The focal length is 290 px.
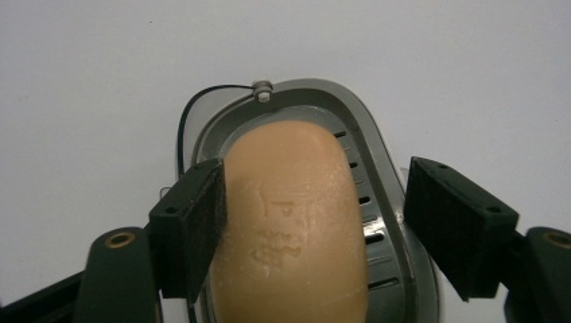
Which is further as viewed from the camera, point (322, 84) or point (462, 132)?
point (462, 132)

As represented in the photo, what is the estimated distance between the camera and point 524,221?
161mm

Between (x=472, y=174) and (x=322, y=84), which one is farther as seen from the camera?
(x=472, y=174)

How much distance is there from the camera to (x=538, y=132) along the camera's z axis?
0.612 ft

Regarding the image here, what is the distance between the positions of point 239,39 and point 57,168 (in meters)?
0.15

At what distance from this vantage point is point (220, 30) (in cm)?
22.4

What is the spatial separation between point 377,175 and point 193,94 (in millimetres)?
137

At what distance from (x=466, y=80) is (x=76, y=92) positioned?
10.63 inches

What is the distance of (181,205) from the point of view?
0.07 meters

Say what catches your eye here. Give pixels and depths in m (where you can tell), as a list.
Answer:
- dish (376, 202): 0.119 m
- soap (292, 222)

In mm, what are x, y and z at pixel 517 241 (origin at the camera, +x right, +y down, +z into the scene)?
(52, 18, 65)

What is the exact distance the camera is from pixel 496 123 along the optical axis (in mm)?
190

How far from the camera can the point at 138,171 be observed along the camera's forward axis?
0.17 meters

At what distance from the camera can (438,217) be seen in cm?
8.0

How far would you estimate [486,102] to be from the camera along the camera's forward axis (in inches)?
7.73

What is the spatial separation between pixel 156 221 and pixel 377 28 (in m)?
0.22

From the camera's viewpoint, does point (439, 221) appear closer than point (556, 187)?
Yes

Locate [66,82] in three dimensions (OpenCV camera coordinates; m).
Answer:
(-0.151, -0.054, 0.199)
